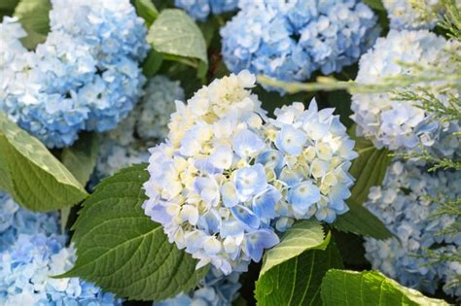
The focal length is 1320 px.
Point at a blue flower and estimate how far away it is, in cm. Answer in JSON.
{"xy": [260, 243], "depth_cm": 103.6}
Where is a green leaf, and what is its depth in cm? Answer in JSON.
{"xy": [128, 244], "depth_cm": 114.8}
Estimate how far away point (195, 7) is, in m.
1.443
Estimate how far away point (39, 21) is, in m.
1.394
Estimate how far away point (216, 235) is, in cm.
104.6
